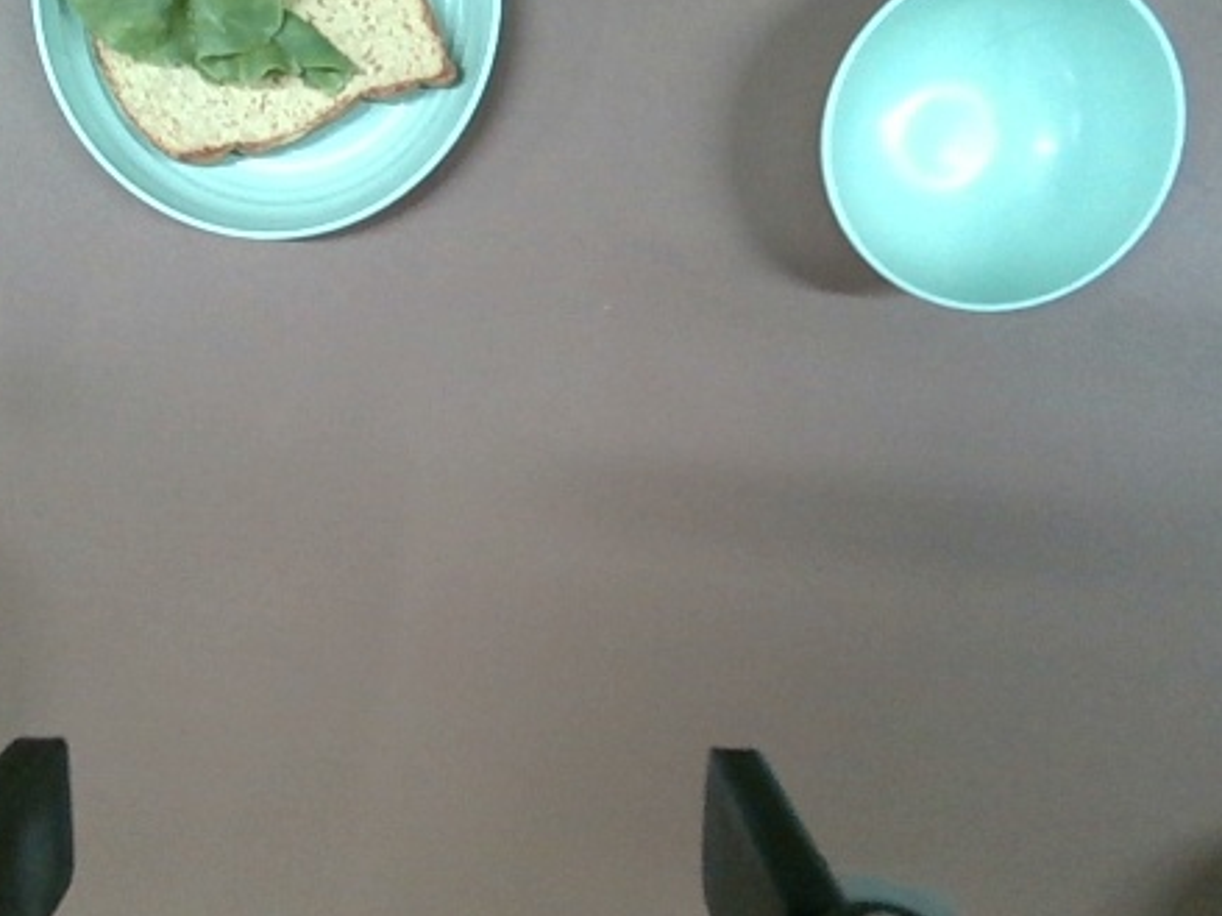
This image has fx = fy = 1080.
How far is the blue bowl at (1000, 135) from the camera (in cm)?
42.3
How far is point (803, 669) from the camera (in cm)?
51.4
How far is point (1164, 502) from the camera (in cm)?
48.7
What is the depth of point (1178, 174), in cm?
45.9
